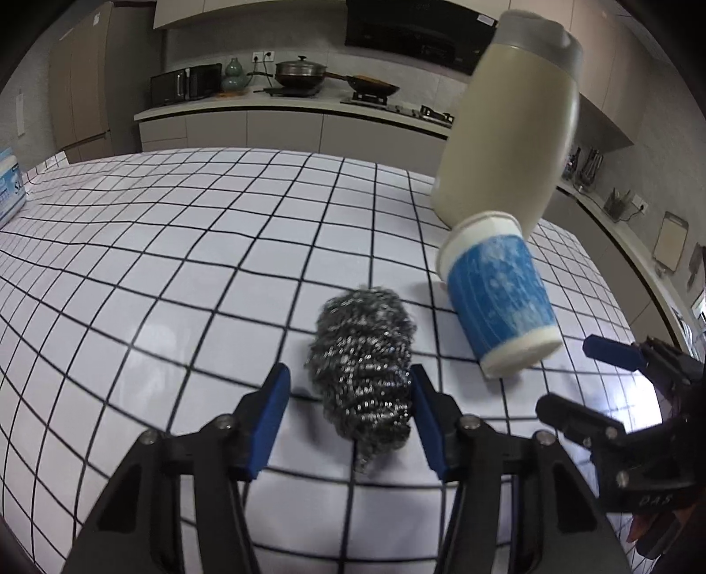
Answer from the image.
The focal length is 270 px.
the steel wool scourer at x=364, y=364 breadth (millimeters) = 42
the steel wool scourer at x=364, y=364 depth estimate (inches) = 4
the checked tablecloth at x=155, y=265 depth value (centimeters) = 17
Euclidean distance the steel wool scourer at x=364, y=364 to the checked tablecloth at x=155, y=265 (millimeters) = 173
